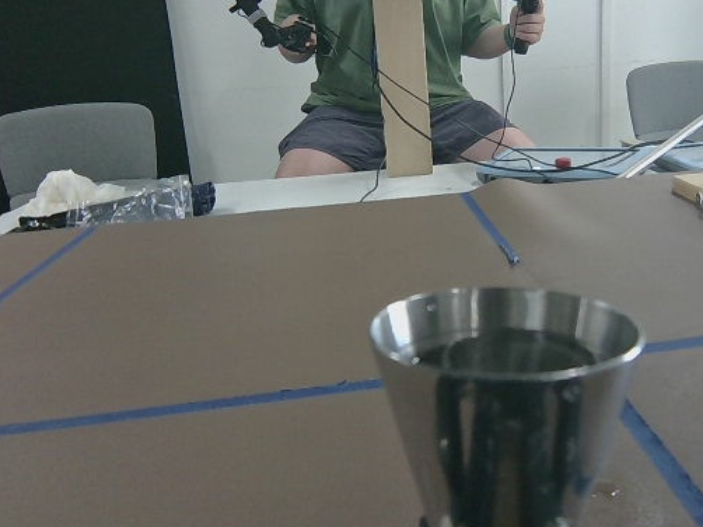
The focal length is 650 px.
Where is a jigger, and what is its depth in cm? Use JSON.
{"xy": [506, 381], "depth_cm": 15.5}
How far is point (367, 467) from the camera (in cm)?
28.2
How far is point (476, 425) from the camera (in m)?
0.160
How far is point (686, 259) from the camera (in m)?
0.499
